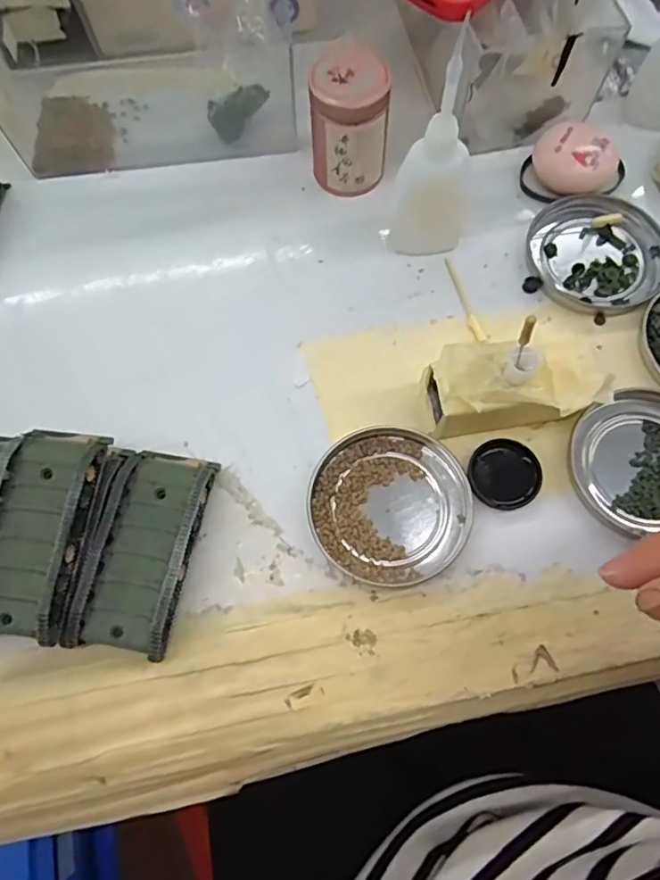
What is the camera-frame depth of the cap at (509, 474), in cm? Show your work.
Opposite edges: (467, 474), (542, 474)
True size parallel to the image plane ≈ 3.8 cm
Size in the image = 542 − 467 = 75 px
Focal length ≈ 590 px
Distance = focal length × true size / size in the image = 590 × 3.8 / 75 = 29.9 cm
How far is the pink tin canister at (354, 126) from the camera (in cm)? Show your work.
Opposite edges: (348, 35), (348, 196)
True size parallel to the image plane ≈ 9.4 cm
Size in the image = 196 − 35 = 161 px
Distance = focal length × true size / size in the image = 590 × 9.4 / 161 = 34.4 cm
